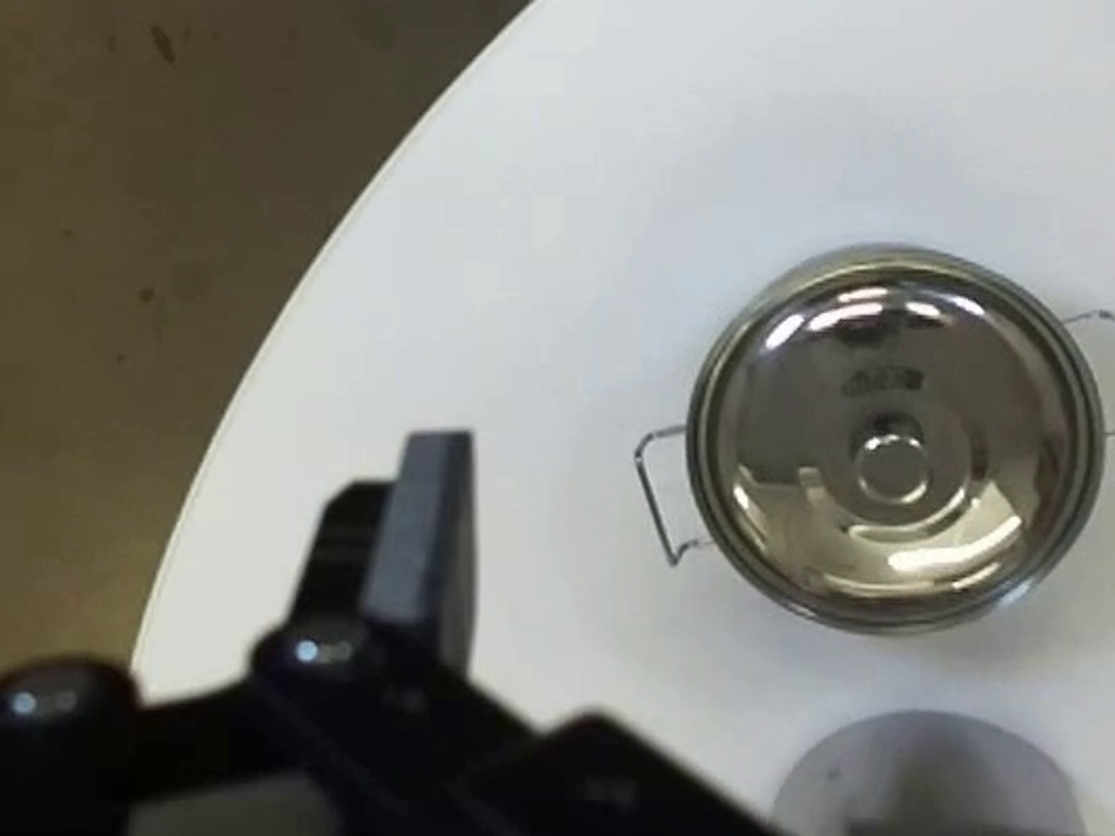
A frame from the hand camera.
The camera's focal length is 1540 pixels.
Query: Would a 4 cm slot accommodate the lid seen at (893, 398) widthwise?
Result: Nope
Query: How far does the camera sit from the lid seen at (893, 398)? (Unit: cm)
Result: 34.3 cm
